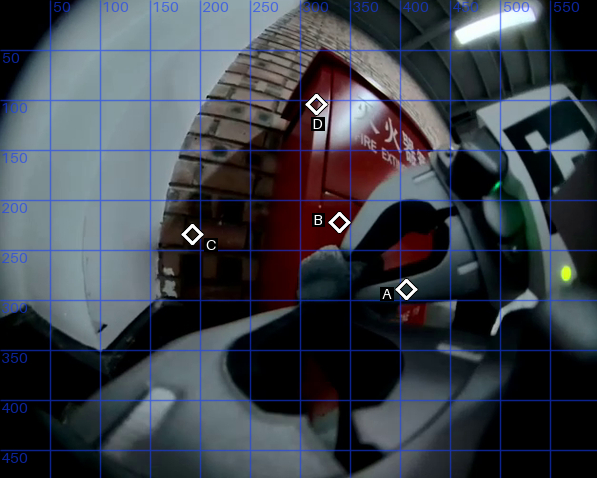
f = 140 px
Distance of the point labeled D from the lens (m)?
The depth is 0.125 m.
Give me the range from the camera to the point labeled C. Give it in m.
About 0.244 m from the camera.
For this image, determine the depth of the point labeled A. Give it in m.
I'd say 0.076 m.
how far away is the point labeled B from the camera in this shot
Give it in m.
0.131 m or so.
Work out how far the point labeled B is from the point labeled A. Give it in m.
Best guess: 0.079 m.
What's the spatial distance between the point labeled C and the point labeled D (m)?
About 0.292 m apart.
